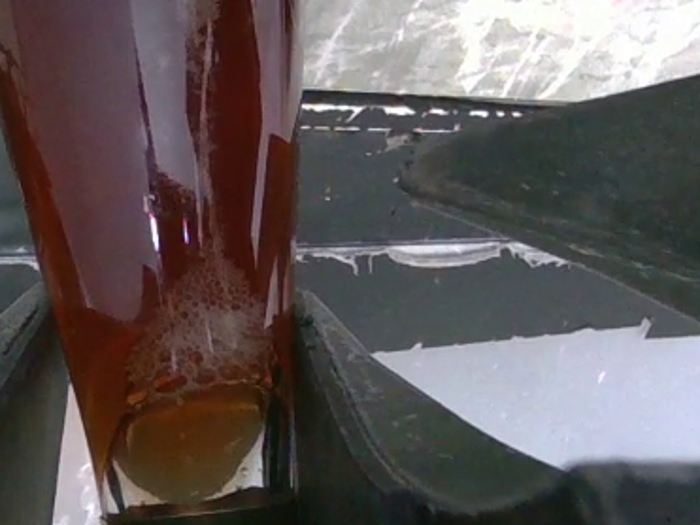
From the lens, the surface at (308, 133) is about 32.1cm away.
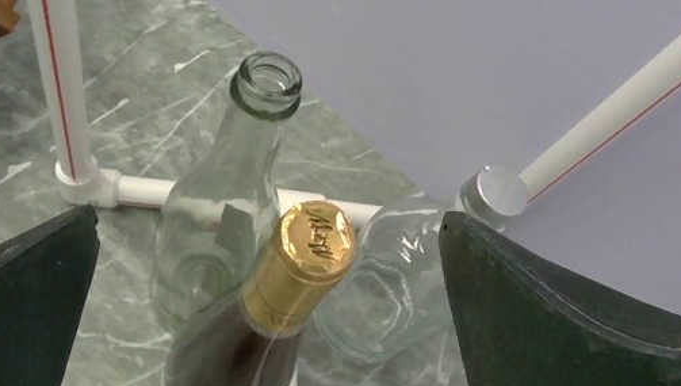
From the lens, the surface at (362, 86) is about 60.3cm away.
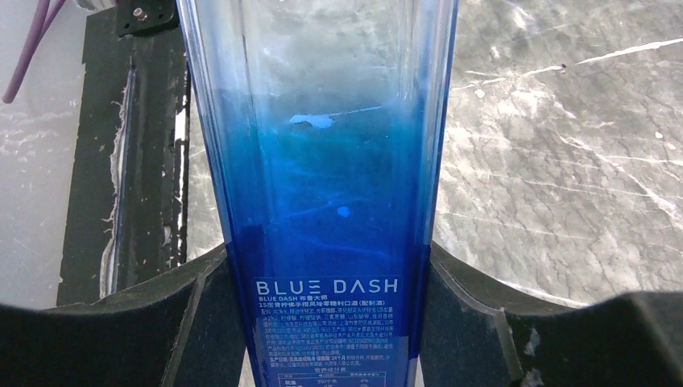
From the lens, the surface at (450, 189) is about 25.7cm away.
